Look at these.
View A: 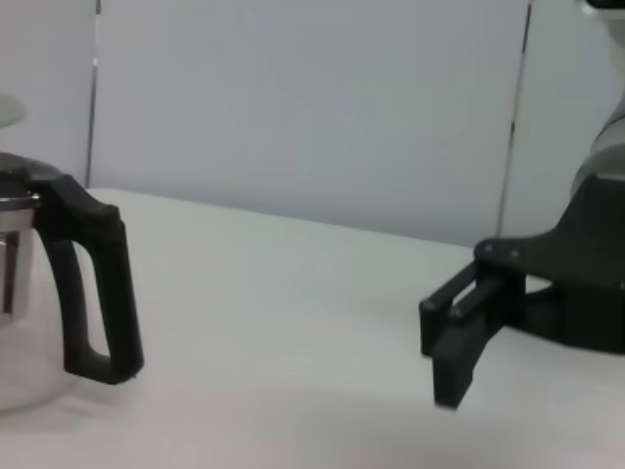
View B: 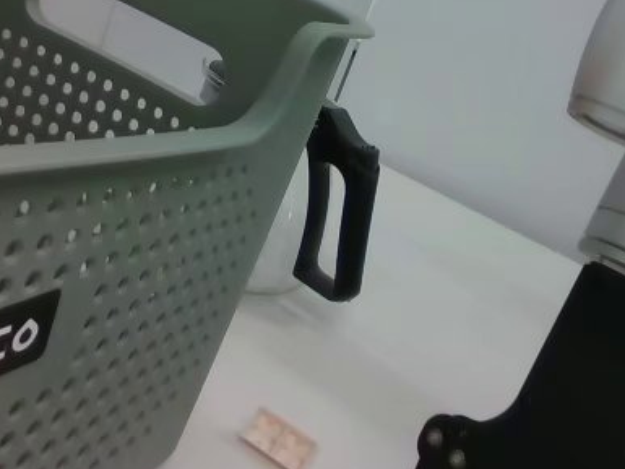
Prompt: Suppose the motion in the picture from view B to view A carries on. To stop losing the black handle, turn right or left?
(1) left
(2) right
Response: (1)

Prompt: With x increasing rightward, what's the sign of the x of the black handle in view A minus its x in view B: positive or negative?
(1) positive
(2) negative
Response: (2)

